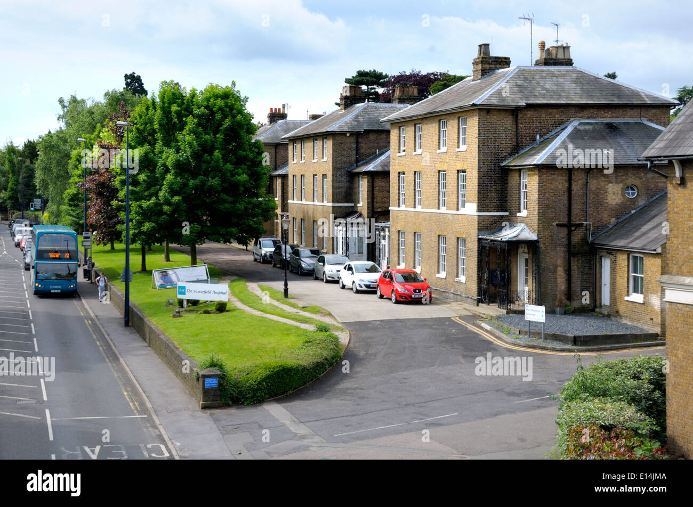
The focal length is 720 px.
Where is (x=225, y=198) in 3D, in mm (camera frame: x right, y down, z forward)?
(-7321, -3299, 43562)

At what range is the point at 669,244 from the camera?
13.8 m

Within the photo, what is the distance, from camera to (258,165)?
45.8m

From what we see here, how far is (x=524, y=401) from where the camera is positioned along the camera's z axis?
18.8 m

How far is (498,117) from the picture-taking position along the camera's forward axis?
107 feet

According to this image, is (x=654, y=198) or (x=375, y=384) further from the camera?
(x=654, y=198)

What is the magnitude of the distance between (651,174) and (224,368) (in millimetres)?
20389

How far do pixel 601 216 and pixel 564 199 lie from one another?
5.93 ft

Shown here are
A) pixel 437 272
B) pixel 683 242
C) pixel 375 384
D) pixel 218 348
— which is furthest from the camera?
pixel 437 272

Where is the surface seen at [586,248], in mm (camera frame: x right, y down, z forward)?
(10128, -214, 30500)

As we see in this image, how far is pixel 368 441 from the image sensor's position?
1606 cm

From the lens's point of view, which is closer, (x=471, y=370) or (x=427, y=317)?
(x=471, y=370)

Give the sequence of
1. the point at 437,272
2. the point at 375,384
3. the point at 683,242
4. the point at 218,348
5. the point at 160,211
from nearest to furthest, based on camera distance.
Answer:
the point at 683,242 < the point at 375,384 < the point at 218,348 < the point at 437,272 < the point at 160,211

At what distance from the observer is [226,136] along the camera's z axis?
45.1 meters

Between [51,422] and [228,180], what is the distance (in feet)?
88.4

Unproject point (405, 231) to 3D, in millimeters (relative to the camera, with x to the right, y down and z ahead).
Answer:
(3298, -1239, 40406)

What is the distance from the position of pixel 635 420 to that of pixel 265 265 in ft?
136

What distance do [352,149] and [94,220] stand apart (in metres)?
19.8

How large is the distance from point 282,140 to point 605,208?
128ft

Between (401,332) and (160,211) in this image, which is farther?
(160,211)

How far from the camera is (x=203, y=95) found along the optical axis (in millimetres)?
45500

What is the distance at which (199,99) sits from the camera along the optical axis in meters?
45.2
